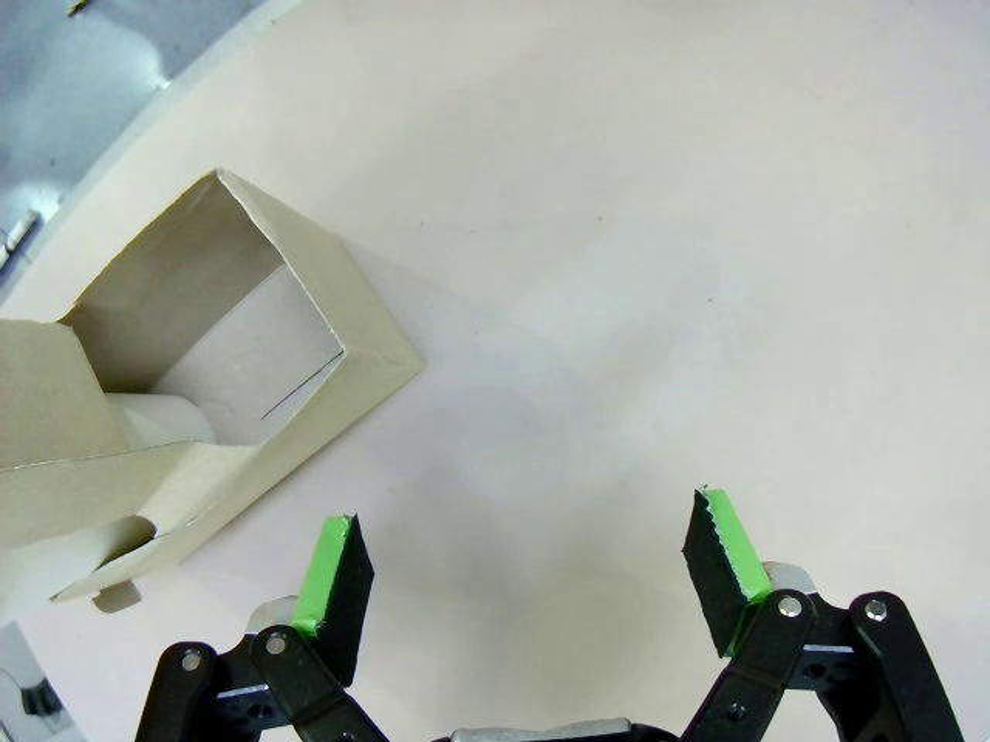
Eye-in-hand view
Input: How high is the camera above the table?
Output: It's 24.0 centimetres up.
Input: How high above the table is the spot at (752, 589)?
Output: Its height is 14.0 centimetres.
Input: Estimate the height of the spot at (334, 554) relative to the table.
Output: It's 13.0 centimetres up.
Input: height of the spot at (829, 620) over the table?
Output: Its height is 14.8 centimetres.
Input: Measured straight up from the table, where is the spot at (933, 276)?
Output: Its height is 0.0 centimetres.
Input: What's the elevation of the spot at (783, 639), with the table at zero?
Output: It's 15.7 centimetres up.
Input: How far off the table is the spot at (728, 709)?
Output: Its height is 17.0 centimetres.
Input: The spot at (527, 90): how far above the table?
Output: It's 0.0 centimetres up.
